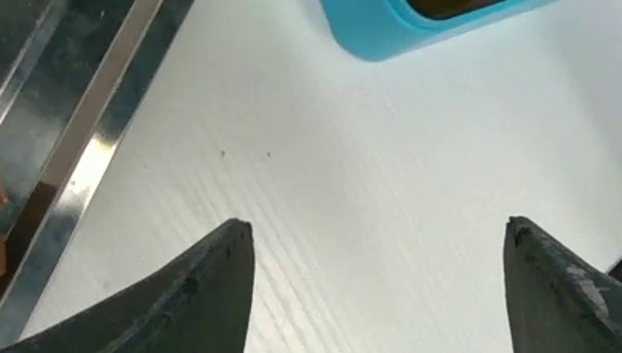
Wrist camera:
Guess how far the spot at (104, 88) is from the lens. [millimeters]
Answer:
273 mm
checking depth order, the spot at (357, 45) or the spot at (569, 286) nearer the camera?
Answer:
the spot at (569, 286)
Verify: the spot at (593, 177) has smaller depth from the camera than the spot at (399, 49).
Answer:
no
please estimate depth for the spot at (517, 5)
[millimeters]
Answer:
295 mm
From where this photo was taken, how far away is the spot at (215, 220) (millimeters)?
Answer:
290 mm
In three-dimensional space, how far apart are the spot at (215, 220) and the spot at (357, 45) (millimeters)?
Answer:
103 mm
